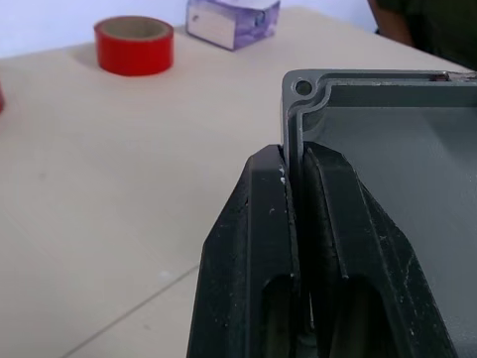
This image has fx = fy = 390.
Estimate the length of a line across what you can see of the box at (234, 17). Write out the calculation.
Actual span: about 14.5 cm
Edge pixels: (187, 9), (275, 24)
Span in pixels = sqrt((275 - 187)^2 + (24 - 9)^2) = 89 px
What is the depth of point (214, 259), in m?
0.061
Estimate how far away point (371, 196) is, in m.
0.070
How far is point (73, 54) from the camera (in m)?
0.521
